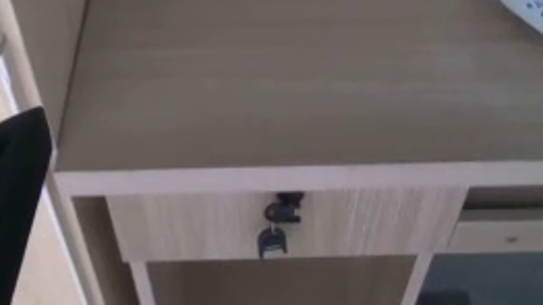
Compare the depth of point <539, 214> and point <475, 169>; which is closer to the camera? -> point <475, 169>
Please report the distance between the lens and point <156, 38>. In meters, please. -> 0.590 meters
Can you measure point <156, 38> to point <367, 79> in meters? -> 0.186 meters
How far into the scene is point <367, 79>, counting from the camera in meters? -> 0.567 meters
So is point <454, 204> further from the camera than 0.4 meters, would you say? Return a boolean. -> true
